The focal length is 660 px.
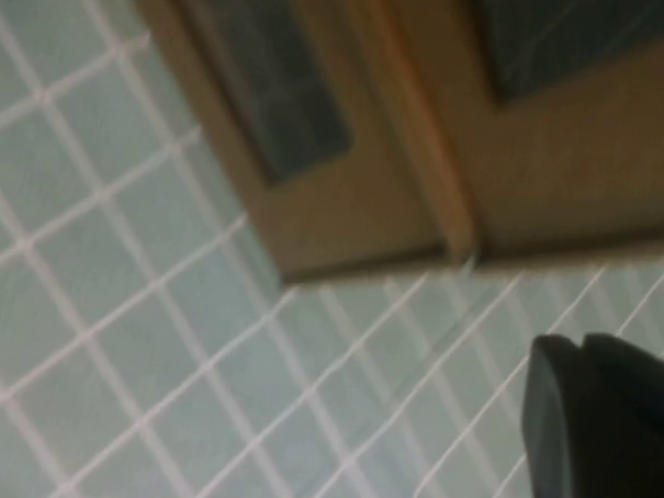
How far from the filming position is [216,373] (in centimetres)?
33.2

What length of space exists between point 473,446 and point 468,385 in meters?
0.04

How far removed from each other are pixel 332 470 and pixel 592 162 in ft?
0.76

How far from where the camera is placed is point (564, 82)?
0.20 metres

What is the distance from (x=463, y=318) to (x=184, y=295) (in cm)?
18.1

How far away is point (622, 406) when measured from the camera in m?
0.09

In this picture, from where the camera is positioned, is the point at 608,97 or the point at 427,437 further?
the point at 427,437

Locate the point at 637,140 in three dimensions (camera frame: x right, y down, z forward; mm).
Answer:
(84, -30, 186)

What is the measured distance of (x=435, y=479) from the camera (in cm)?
39.2

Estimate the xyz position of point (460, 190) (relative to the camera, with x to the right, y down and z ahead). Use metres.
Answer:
(0.046, -0.021, 0.238)

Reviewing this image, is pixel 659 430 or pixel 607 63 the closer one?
pixel 659 430

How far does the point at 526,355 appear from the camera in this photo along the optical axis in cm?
44.4

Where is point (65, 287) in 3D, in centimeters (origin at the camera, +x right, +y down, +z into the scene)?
(-12.0, 1.8, 30.0)

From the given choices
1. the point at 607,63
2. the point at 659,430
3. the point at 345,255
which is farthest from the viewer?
the point at 345,255

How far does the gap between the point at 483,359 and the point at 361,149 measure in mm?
213

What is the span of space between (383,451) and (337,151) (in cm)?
18.8

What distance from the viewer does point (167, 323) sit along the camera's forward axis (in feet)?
1.05

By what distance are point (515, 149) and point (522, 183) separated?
0.038ft

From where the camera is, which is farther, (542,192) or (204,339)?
(204,339)

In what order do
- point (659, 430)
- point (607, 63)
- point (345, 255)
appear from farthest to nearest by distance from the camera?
point (345, 255)
point (607, 63)
point (659, 430)

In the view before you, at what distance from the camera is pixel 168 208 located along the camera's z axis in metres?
0.33

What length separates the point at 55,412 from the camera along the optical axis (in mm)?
291

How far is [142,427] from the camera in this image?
0.31m
